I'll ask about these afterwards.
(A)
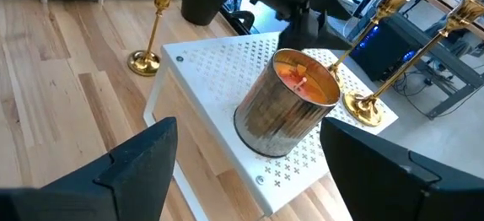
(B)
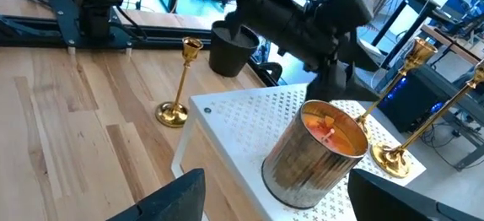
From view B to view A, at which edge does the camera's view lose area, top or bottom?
top
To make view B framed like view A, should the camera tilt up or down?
down
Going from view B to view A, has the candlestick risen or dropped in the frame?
risen
